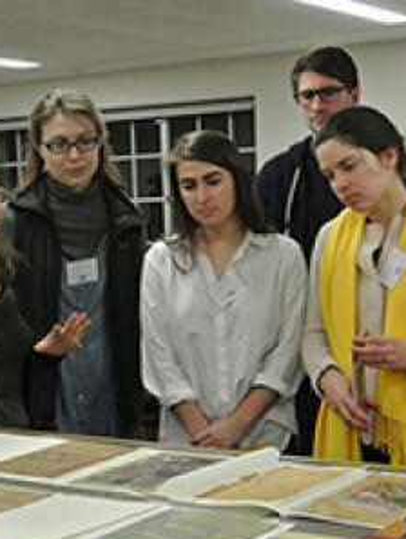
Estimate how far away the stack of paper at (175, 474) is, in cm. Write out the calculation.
Endpoints: (72, 484), (279, 454)
True span: about 32.9 cm
Span in the image = sqrt((279 - 72)^2 + (484 - 454)^2) = 209 px
Focal length: about 1140 px
Distance from the camera = focal length * true span / span in the image = 1140 * 32.9 / 209 = 179.5 cm
